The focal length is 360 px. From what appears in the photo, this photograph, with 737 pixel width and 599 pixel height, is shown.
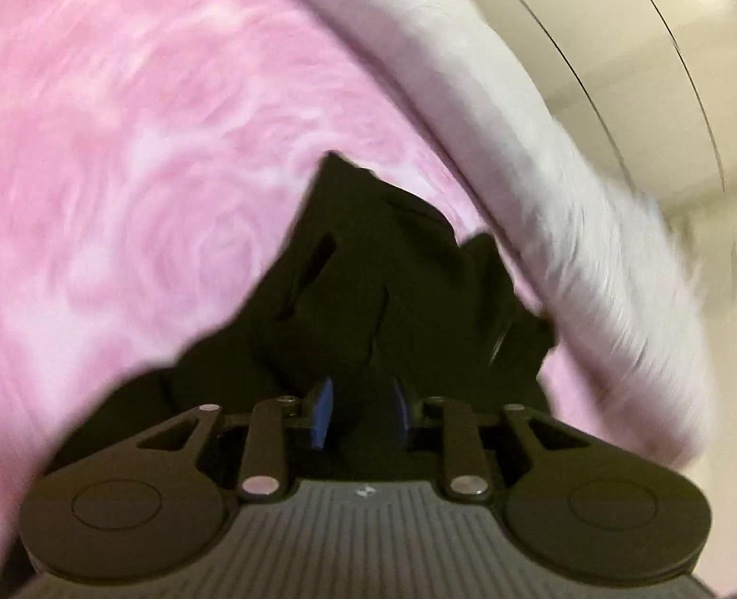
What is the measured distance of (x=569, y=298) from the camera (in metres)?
0.49

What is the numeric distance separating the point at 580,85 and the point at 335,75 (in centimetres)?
168.9

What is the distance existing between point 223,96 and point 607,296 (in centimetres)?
57.2

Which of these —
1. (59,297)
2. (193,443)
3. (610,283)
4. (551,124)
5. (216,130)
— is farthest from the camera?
(551,124)

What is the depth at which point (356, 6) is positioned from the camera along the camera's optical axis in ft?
1.02

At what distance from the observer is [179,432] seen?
7.8 cm

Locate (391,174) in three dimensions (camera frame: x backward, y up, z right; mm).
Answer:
(-337, 125, 23)

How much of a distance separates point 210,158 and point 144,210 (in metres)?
0.06

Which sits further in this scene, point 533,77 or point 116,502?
point 533,77

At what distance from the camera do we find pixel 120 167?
0.17m

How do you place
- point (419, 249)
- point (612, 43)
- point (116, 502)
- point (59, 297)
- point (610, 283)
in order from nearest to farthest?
point (116, 502) < point (59, 297) < point (419, 249) < point (610, 283) < point (612, 43)

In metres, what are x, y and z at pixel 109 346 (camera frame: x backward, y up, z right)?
(-0.144, -0.024, -0.131)

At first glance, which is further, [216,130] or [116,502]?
[216,130]

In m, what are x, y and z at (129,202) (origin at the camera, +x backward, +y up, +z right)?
(-0.167, 0.056, -0.139)

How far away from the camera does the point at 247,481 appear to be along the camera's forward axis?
6.0cm

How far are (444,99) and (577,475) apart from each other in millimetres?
414

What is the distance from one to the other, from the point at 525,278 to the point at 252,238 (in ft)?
1.34

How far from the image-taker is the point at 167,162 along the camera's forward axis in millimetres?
188

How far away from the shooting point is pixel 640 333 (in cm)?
50.5

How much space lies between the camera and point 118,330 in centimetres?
14.9

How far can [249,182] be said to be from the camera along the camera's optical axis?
0.746 ft

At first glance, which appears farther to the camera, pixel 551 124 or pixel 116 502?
pixel 551 124

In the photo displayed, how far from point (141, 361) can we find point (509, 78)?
579 mm
